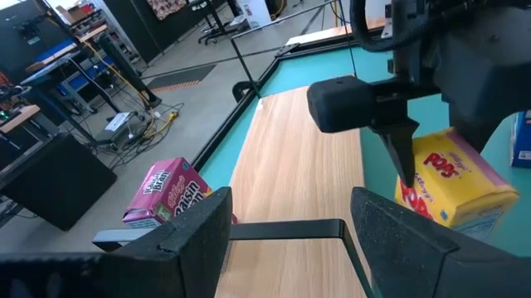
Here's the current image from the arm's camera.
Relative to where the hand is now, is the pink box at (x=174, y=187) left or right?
Easy: left.

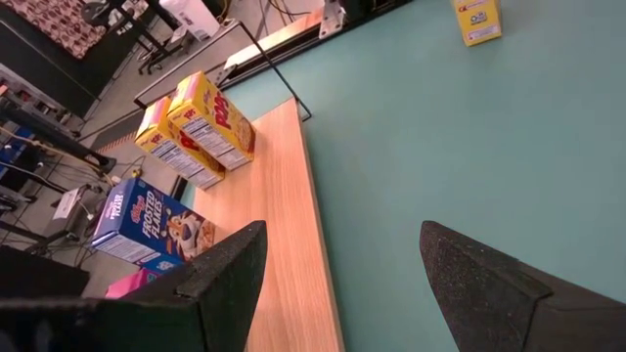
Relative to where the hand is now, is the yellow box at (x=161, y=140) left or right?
Easy: left.

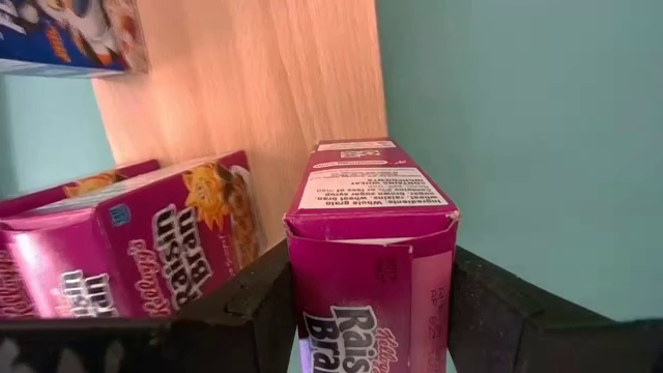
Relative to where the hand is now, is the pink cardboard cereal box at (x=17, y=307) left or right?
Easy: left.

